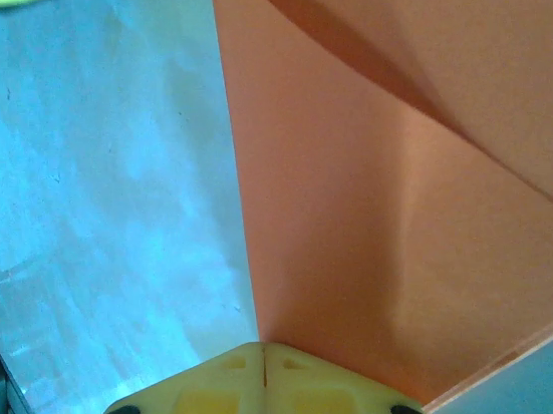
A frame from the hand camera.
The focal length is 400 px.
Measured from the camera, the paper seen at (392, 223) is 0.07 m away.
Measured from the camera, point (115, 413) is 0.06 m away.
Measured from the camera, point (189, 162) is 0.10 m away.
Measured from the camera, point (353, 123) is 0.07 m away.
Measured from the camera, point (391, 359) is 0.07 m away.
Measured from the camera, point (247, 202) is 0.09 m away.
The depth of point (8, 406) is 0.29 m.
In this image, the depth of point (67, 309) is roughly 0.17 m.
